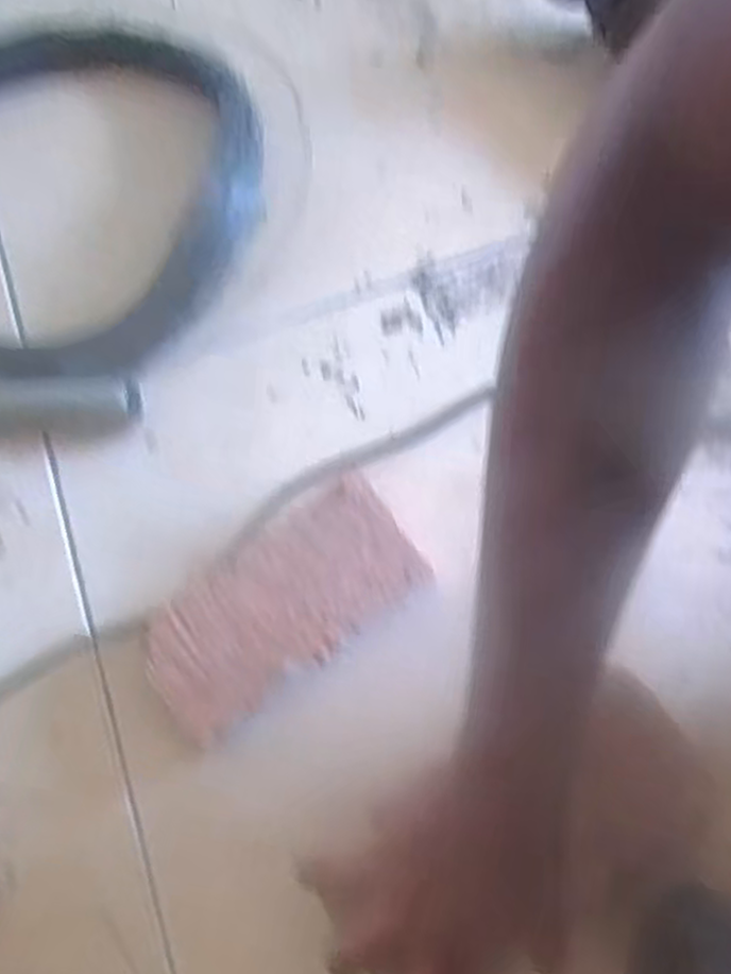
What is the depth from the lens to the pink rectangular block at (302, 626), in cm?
51.9
